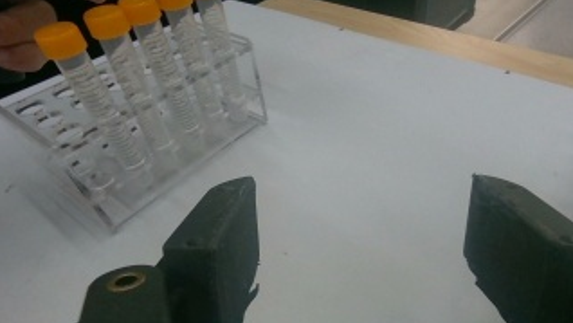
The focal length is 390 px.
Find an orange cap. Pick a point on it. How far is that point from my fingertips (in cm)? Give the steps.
Where the fingertips would meet: pixel (365, 232), depth ~ 11.2 cm
Orange cap: pixel (60, 40), depth ~ 19.7 cm
Forward = object depth - fingertip depth = 19.7 - 11.2 = 8.5 cm
Right of the fingertips ~ -14.8 cm
Down from the fingertips ~ -9.2 cm
Total distance = sqrt(forward**2 + right**2 + down**2) = sqrt(8.5**2 + (-14.8)**2 + (-9.2)**2) = 19.4 cm
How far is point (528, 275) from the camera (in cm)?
8.0
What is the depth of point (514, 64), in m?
0.423
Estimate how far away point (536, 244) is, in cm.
7.7
